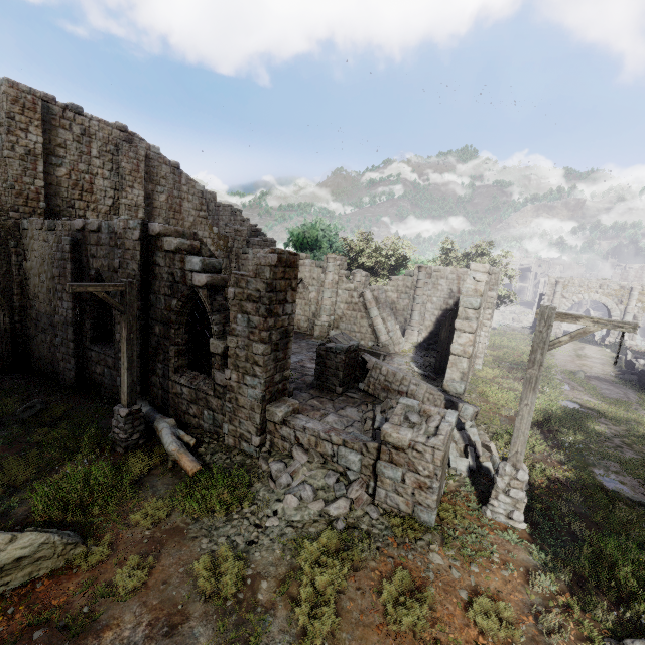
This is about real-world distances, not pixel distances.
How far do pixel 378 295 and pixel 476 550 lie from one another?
55.3 ft

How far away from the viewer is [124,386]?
902 centimetres

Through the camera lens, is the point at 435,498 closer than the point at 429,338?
Yes

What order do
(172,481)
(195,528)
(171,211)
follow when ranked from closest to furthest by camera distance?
(195,528) → (172,481) → (171,211)

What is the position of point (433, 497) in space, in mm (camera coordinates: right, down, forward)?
(2304, 3617, 6672)

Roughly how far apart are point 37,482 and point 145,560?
4085mm

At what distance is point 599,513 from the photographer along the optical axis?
7.52m

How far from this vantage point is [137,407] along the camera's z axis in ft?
30.3

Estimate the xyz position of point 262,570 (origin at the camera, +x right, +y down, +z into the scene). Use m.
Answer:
(-1.04, 4.30, 5.59)

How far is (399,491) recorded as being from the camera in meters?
7.04

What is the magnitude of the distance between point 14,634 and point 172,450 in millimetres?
3860

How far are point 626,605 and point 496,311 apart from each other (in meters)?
62.9

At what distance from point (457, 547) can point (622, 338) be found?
5.08 meters

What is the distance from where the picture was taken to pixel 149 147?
20234 millimetres

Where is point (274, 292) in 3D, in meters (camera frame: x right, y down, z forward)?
(-1.25, -0.78, 8.45)

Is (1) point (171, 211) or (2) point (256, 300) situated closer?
(2) point (256, 300)

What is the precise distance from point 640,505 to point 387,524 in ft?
21.5

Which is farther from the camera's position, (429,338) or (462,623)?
(429,338)

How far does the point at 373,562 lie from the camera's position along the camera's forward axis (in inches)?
231

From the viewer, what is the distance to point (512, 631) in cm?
494

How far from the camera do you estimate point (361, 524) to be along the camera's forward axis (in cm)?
674

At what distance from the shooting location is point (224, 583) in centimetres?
526

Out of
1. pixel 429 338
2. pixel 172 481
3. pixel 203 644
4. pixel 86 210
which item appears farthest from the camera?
pixel 429 338
